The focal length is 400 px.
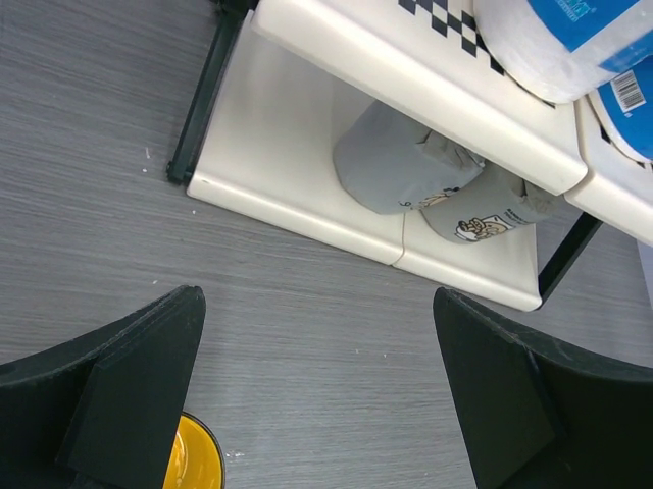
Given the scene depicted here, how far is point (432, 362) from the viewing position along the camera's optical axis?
1.456ft

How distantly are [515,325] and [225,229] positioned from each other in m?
0.31

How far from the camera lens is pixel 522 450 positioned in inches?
3.35

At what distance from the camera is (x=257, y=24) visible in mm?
184

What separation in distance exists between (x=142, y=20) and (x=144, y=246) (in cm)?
23.1

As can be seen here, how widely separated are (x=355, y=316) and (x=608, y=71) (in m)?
0.29

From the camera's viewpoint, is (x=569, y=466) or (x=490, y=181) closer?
(x=569, y=466)

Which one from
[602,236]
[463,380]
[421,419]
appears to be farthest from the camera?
[602,236]

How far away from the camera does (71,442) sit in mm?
72

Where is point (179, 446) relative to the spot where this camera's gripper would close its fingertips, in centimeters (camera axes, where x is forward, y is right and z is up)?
(9.4, -8.8, -10.5)

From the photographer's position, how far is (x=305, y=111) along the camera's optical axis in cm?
42.3

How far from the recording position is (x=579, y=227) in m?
0.50

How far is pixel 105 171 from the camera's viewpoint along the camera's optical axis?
0.34 meters

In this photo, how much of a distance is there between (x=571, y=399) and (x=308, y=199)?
0.34 m

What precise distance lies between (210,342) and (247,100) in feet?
0.76

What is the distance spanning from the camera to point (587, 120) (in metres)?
0.29

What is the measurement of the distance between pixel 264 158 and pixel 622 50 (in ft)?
0.91

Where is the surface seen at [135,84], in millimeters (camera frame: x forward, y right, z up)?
(369, -179, 152)

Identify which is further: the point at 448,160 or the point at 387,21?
the point at 448,160

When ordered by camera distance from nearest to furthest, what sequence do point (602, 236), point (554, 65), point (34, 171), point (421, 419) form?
point (554, 65), point (34, 171), point (421, 419), point (602, 236)

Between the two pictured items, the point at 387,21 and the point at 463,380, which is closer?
the point at 463,380

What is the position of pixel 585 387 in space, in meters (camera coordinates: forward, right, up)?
(0.065, 0.042, -0.023)

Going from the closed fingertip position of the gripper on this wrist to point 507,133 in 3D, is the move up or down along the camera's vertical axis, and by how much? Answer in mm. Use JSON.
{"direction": "up", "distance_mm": 85}

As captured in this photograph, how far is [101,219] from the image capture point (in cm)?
32.5

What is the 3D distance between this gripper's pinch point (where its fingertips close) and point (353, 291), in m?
0.27

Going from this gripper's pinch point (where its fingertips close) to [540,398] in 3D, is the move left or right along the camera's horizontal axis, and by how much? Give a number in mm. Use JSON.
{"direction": "right", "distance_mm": 45}

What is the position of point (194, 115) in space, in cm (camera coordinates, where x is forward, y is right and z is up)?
(33.2, -11.1, 10.9)
